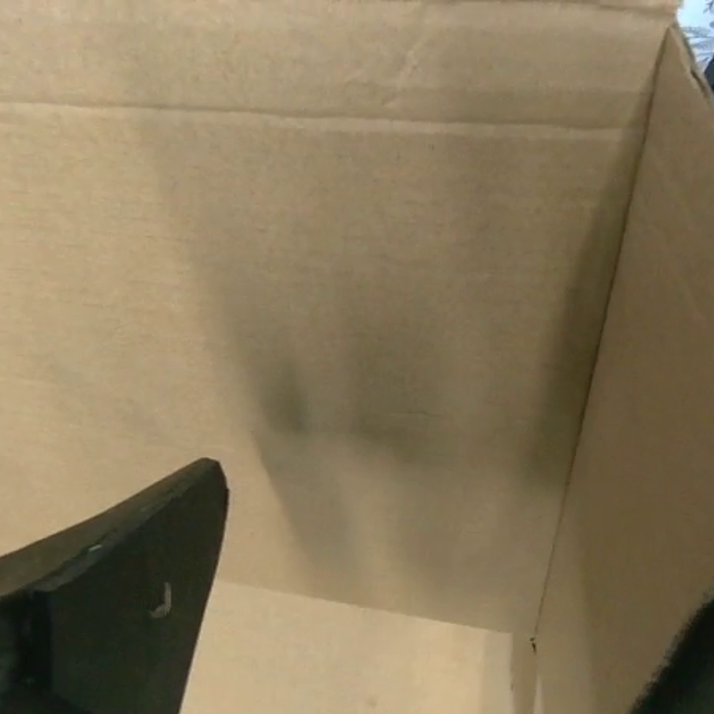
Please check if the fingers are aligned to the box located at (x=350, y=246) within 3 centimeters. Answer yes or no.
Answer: no
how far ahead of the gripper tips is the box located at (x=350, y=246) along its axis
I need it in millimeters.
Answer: roughly 15 millimeters
